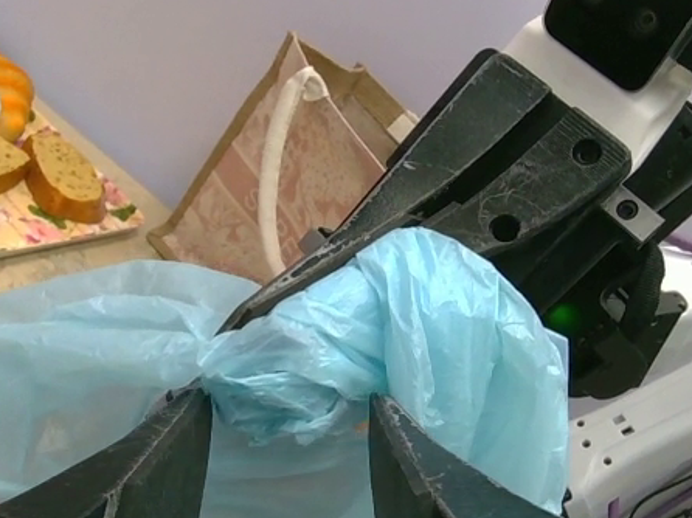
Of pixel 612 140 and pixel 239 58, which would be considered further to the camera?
pixel 239 58

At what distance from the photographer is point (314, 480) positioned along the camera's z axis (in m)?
0.16

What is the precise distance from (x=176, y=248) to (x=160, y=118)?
209mm

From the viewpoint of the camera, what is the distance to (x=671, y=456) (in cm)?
42.7

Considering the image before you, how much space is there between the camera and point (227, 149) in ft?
1.93

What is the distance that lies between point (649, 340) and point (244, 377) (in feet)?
0.82

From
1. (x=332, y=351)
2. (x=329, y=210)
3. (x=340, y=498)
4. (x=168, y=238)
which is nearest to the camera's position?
(x=332, y=351)

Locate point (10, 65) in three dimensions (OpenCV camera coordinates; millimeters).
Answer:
(-340, -195, 609)

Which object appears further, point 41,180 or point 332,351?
point 41,180

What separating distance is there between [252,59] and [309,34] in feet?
0.24

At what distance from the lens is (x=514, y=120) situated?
181 millimetres

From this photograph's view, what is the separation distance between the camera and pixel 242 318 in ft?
0.47

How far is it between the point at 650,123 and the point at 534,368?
98 millimetres

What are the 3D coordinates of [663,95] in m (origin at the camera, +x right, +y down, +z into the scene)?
(0.100, -0.051, 0.198)

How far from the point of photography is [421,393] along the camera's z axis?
0.14 meters

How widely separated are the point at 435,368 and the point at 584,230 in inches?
3.19

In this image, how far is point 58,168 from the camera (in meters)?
0.57

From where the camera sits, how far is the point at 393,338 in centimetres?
14.2

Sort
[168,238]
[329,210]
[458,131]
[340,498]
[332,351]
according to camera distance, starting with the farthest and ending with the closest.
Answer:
[168,238] > [329,210] > [458,131] > [340,498] > [332,351]

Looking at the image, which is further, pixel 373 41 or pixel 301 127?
pixel 373 41

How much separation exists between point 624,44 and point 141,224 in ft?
1.80

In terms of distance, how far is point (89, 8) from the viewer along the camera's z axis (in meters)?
0.74

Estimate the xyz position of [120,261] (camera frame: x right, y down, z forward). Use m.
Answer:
(-0.224, 0.003, 0.590)
